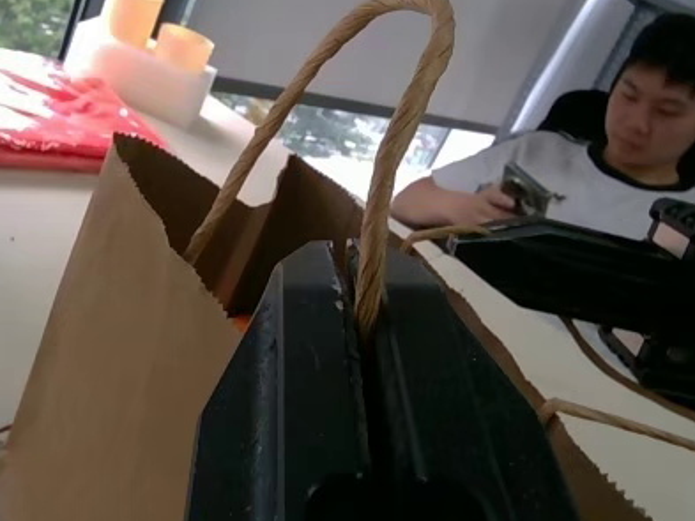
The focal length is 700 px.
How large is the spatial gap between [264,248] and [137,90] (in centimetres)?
47.8

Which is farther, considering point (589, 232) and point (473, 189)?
point (473, 189)

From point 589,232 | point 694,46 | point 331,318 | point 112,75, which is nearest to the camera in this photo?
point 331,318

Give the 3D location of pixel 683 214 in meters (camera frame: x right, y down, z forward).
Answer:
(0.109, -0.015, 0.242)

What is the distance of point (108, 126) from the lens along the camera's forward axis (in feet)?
1.826

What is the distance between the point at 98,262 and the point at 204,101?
0.648m

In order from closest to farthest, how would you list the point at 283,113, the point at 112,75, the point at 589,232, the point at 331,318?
1. the point at 331,318
2. the point at 283,113
3. the point at 589,232
4. the point at 112,75

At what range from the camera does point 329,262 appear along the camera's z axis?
0.268 feet

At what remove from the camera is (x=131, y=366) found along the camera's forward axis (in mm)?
171

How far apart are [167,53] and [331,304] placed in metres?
0.667

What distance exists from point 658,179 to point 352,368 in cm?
106.0

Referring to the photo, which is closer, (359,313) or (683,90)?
(359,313)

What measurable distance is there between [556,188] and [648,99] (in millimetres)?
165

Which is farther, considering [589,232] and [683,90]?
[683,90]

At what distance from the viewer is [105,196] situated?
0.193 metres

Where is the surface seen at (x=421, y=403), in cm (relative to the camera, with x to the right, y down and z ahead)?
(0.6, 1.3, 6.4)

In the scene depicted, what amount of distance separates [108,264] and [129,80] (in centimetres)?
53.3

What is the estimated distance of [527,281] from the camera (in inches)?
9.18

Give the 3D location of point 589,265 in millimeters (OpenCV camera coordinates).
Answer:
(75, 1, 232)

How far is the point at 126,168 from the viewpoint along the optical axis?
189mm

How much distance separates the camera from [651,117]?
0.973 meters

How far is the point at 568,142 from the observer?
1057 millimetres

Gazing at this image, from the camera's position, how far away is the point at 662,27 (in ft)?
3.150
